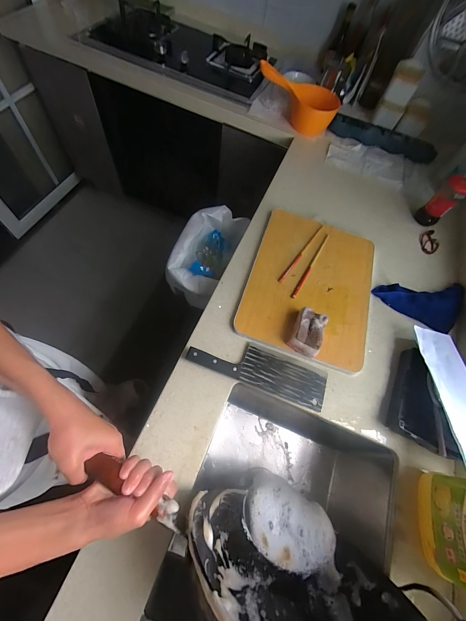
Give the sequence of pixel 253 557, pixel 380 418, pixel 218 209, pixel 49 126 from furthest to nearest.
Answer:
pixel 49 126 → pixel 218 209 → pixel 380 418 → pixel 253 557

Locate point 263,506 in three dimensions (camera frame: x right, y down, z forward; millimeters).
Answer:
(58, 371, 488)

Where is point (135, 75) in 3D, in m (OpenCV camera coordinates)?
(-0.374, -0.902, 0.991)

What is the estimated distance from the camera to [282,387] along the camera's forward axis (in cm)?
52.5

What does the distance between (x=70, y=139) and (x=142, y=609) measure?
1764 mm

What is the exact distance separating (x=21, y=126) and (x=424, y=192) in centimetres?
175.4

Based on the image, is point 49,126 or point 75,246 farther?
point 75,246

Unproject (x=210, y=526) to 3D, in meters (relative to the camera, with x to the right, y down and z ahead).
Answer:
(-0.037, 0.349, 0.416)

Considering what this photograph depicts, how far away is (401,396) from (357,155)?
0.837 meters

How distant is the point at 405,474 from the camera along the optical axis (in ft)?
1.627

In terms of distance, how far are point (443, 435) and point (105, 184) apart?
72.36 inches

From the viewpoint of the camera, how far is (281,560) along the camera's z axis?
0.452 metres

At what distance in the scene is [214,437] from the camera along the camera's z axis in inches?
26.35

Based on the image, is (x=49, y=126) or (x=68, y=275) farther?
(x=68, y=275)

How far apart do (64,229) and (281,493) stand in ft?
5.755

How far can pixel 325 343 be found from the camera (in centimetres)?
57.1

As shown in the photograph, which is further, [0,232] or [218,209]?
[0,232]

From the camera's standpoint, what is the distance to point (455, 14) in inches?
33.42

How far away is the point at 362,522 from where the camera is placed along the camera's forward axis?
592 mm

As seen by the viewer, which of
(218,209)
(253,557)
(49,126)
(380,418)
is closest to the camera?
(253,557)

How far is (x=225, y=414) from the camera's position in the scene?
69.5 centimetres

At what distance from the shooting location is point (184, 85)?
3.066ft

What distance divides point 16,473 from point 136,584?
0.251 meters
